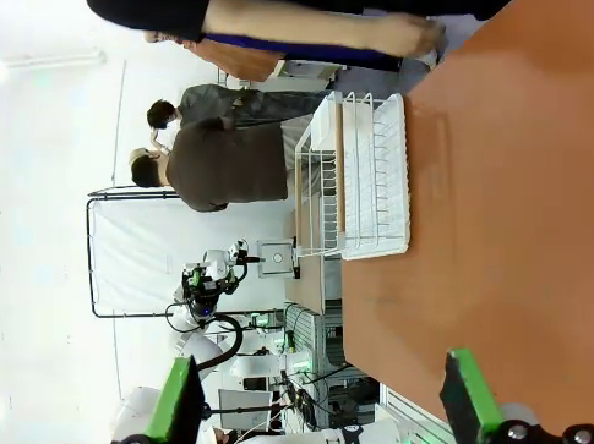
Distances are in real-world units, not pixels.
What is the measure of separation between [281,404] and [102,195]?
8.265ft

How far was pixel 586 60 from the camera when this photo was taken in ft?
1.22

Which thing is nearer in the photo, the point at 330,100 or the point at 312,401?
the point at 330,100

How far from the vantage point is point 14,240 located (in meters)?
3.84

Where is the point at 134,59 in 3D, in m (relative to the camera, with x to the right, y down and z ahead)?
(-1.786, -1.787, 4.410)

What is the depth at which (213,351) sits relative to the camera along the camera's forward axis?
1188 mm

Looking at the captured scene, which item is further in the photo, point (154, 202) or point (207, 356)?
point (154, 202)

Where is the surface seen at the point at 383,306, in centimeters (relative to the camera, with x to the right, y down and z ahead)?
(18.9, 18.4, 94.2)

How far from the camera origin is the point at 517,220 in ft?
1.63

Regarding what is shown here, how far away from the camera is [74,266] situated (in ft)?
12.87

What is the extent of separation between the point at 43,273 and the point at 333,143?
155.63 inches

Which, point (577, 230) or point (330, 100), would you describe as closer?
point (577, 230)

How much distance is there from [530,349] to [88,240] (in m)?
4.05

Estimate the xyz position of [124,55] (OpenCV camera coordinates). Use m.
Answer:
(-1.951, -1.884, 4.504)

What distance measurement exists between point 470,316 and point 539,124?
0.961 ft

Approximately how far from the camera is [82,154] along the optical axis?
4125 mm

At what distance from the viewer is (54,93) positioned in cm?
416.9

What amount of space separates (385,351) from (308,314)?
4.410 ft

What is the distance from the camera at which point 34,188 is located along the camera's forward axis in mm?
3963

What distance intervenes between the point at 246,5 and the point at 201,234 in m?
3.35

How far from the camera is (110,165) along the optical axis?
4163mm

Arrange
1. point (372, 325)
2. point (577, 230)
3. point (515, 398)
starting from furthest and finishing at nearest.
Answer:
point (372, 325) > point (515, 398) > point (577, 230)

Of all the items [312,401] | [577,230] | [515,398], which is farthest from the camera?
[312,401]
